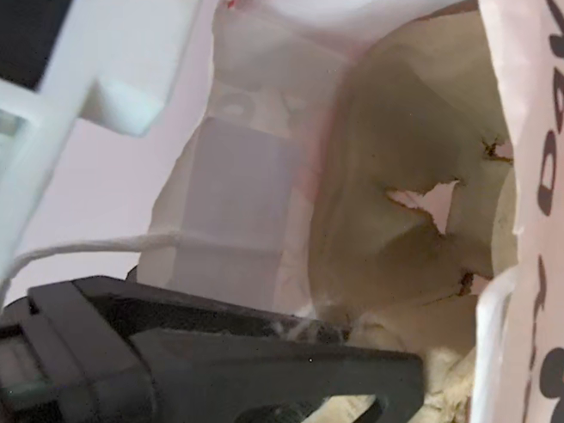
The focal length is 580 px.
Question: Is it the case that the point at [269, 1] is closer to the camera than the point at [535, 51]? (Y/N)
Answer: N

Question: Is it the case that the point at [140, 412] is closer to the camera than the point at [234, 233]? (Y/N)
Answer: Y

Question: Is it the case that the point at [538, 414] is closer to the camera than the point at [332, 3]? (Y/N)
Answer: Y

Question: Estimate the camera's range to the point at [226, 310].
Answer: 18.0cm

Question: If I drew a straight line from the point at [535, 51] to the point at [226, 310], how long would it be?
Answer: 11.3cm

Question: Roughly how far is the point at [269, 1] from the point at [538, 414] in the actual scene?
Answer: 13.1cm

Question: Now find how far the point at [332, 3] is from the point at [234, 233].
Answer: 8.4cm

